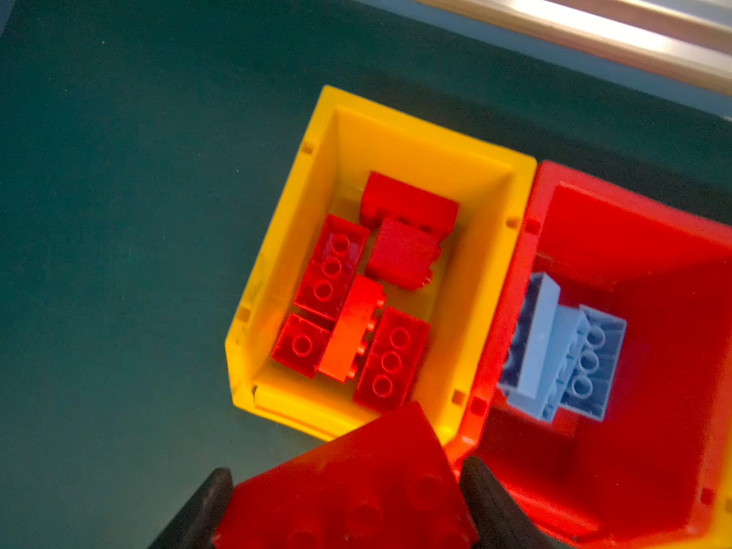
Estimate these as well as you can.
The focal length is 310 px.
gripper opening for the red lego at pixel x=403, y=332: 0.032 m.
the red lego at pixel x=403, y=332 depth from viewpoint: 0.204 m.
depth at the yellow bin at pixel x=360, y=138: 0.187 m.
